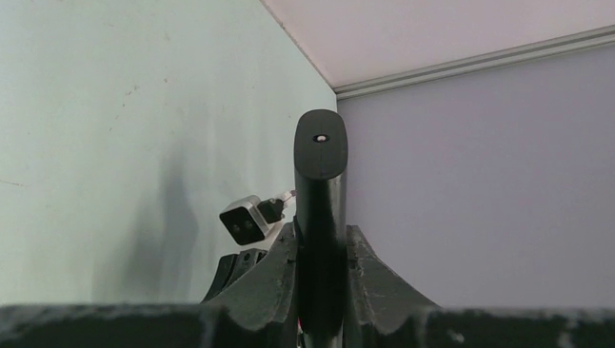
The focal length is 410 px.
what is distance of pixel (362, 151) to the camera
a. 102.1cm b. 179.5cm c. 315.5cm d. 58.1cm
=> a. 102.1cm
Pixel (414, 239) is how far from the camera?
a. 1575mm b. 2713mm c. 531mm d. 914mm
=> d. 914mm
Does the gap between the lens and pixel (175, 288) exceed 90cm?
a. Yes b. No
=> b. No
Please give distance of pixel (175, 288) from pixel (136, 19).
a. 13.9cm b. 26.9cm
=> b. 26.9cm
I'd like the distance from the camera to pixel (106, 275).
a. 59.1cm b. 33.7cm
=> b. 33.7cm
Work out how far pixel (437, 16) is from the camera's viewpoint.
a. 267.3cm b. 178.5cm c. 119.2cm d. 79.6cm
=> d. 79.6cm
